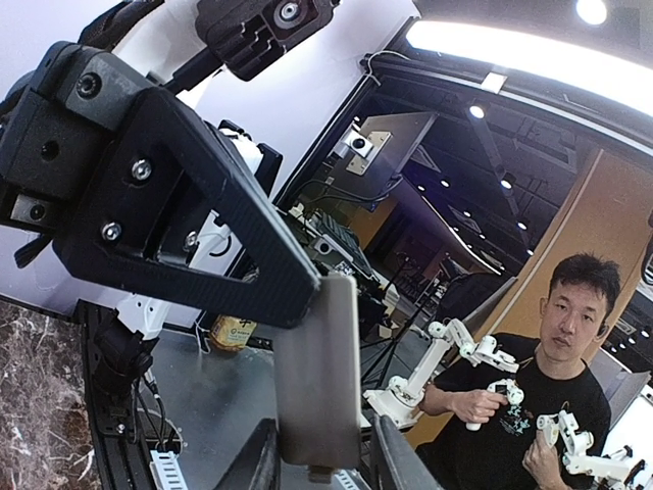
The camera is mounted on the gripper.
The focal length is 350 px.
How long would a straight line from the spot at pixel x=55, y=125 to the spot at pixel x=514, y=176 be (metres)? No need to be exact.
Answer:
4.55 m.
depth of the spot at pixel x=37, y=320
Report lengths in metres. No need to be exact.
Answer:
0.46 m.
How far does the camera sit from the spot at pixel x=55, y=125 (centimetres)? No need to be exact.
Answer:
8 cm.
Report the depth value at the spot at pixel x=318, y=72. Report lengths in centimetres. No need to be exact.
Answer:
64 cm.
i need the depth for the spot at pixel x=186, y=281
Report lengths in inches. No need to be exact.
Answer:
4 in.
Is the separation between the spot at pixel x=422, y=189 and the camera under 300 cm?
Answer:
No.
